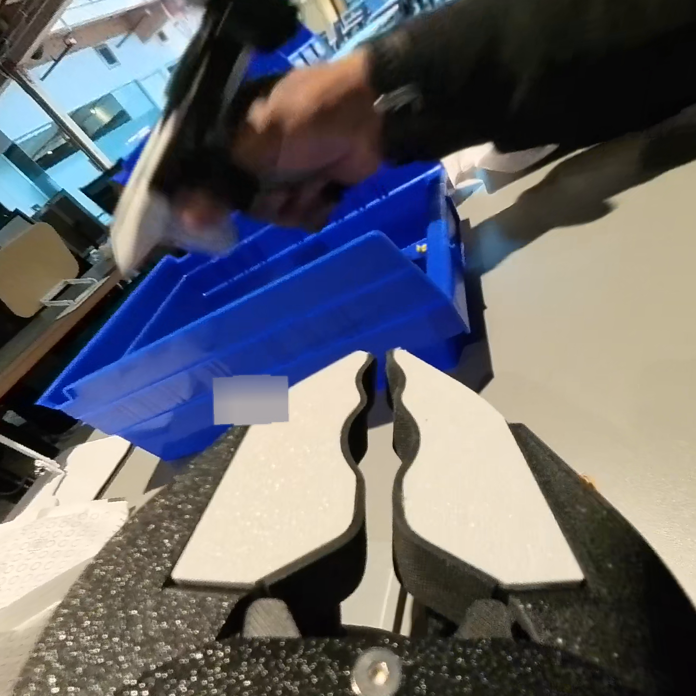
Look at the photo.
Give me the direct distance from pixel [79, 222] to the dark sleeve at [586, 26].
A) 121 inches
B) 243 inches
A)

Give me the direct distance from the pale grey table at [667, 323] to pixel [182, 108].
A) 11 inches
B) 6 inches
A)

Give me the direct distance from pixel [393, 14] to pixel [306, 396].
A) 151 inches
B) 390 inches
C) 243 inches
C)

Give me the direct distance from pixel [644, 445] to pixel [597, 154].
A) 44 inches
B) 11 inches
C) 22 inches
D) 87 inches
B)

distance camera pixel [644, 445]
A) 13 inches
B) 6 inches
B)

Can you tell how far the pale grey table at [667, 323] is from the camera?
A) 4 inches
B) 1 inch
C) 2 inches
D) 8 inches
D)

